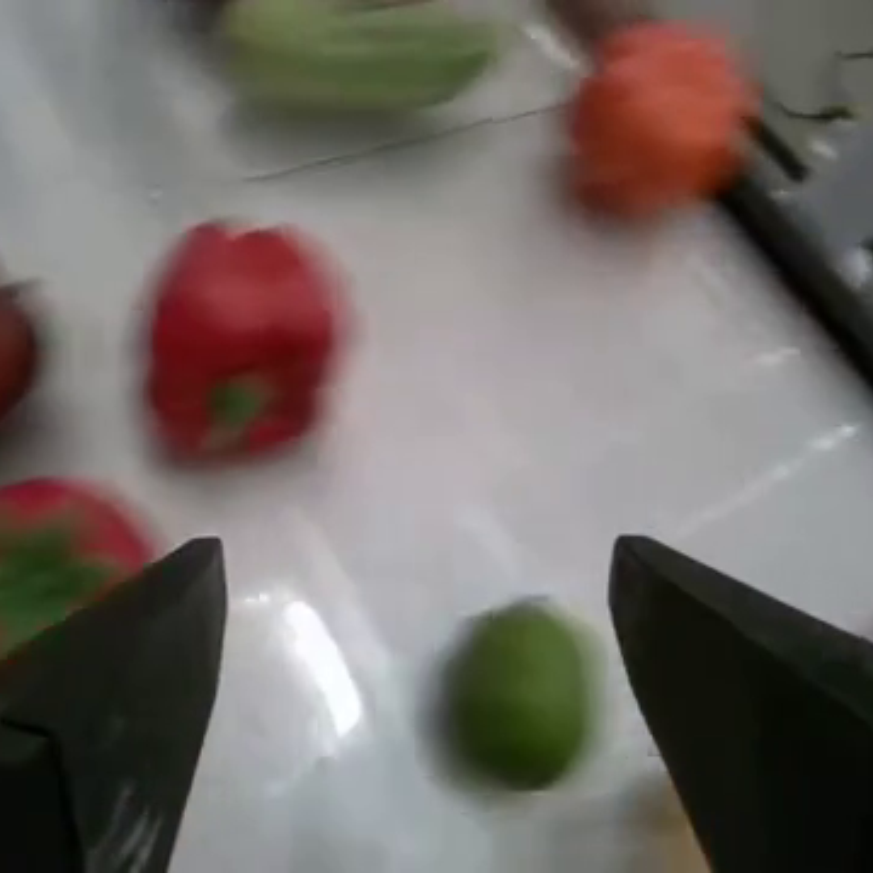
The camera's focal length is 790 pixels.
Input: Quick one: is the red pepper located at <248, 294> under 5 inches wide?
Options: No | Yes
Output: Yes
Input: distance from camera to the red pepper located at <248, 294>?
Options: 9.4 inches | 17.6 inches | 32.9 inches
Output: 9.4 inches
